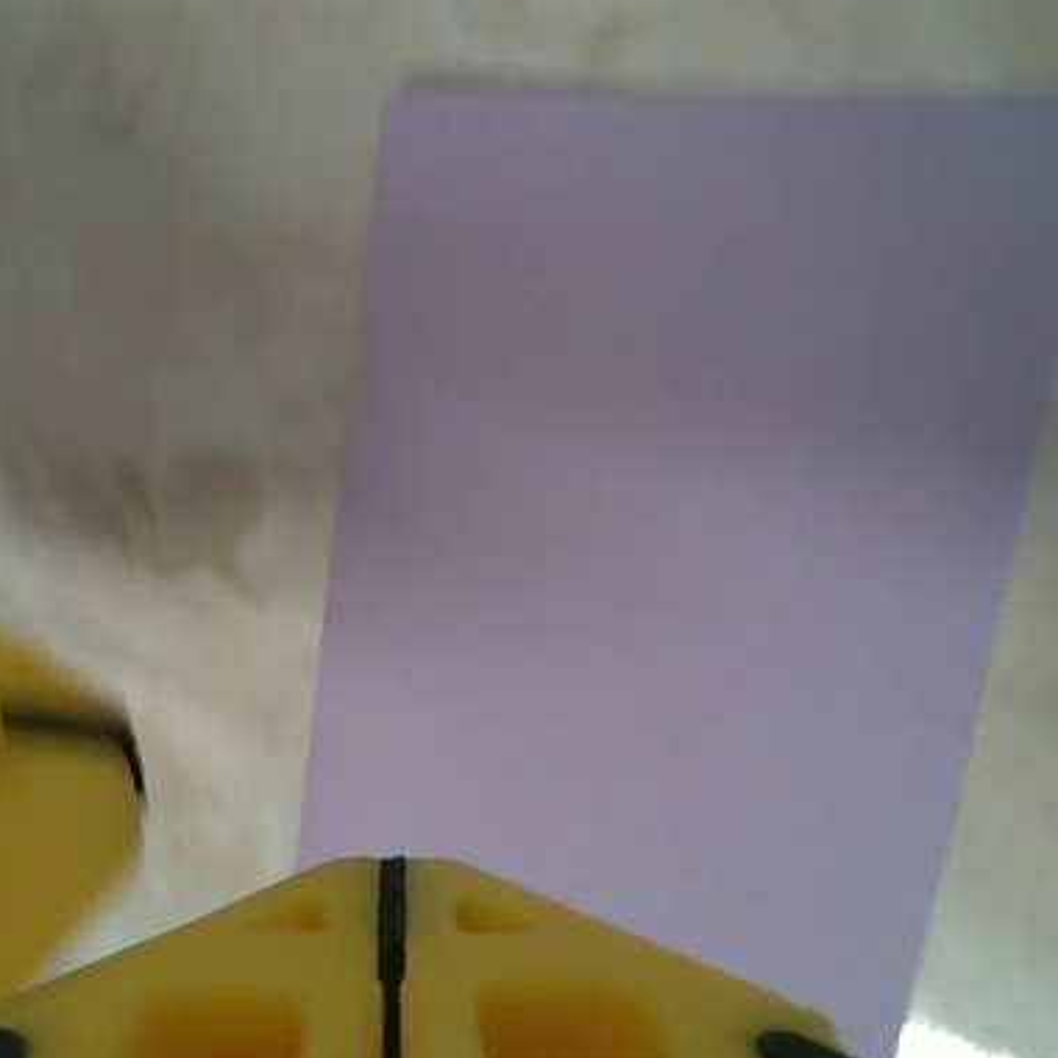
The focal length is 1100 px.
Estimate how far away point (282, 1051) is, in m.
0.071
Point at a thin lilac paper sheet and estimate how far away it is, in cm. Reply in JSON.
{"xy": [708, 363], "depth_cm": 15.1}
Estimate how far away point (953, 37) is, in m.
0.132
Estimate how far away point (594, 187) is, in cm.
15.9
